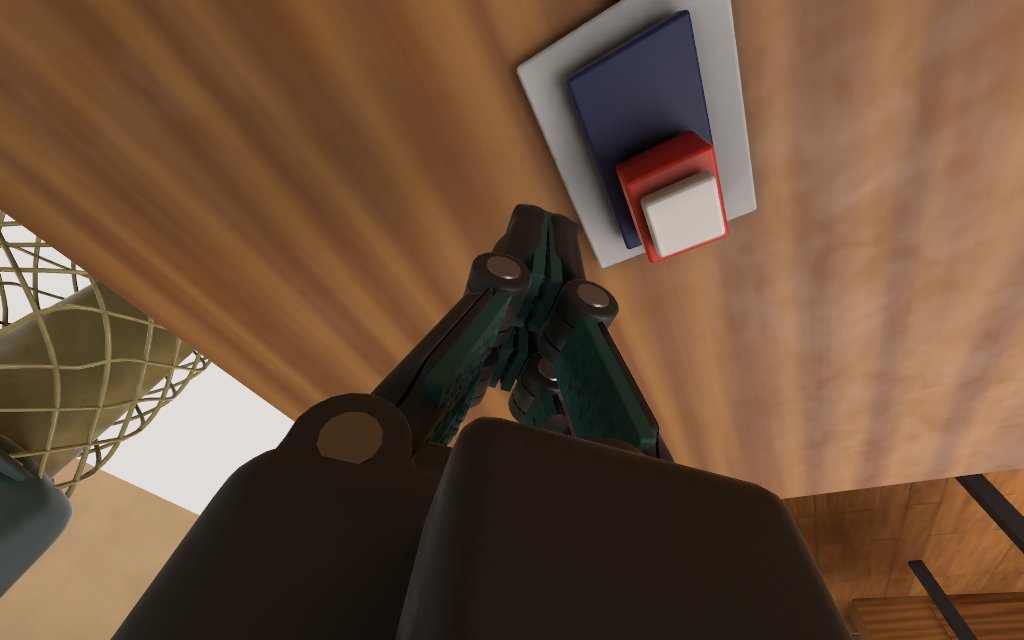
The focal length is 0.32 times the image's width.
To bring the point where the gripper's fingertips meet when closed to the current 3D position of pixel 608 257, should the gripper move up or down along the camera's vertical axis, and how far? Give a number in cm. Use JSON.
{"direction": "up", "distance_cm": 2.7}

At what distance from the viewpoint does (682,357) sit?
282 mm

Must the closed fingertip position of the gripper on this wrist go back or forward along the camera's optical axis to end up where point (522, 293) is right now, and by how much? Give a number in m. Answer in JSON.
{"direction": "back", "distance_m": 0.045}

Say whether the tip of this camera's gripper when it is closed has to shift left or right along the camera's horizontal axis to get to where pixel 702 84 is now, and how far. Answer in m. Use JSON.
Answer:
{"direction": "right", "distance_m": 0.077}

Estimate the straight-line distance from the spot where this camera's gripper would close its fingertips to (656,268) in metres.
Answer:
0.136

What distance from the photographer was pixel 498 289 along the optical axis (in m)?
0.086

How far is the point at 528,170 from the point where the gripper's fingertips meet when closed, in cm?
10.0

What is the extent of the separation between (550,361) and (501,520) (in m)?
0.079

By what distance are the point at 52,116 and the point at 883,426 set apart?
63.2 cm

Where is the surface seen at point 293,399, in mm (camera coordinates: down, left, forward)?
(79, 218, 359)

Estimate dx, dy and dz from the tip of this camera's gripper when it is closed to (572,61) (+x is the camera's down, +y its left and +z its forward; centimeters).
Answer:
(-10.6, -2.3, 2.9)

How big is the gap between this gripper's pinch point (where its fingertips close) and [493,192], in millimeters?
101

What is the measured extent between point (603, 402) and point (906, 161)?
237mm

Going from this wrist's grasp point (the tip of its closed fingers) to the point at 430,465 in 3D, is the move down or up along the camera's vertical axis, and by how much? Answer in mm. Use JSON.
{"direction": "down", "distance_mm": 33}

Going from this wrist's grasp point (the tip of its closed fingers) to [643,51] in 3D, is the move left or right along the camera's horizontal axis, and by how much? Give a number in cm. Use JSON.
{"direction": "right", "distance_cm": 5.0}

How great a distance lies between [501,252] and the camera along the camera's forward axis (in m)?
0.105

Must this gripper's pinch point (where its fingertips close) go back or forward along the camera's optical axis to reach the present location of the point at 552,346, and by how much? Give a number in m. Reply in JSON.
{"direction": "back", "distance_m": 0.036}

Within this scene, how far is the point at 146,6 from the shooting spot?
0.171 m

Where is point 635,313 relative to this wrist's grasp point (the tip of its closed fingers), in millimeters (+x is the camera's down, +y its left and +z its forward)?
(7, -84, 124)

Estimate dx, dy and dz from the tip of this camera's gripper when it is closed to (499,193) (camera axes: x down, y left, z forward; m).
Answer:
(-0.063, 0.012, 0.077)
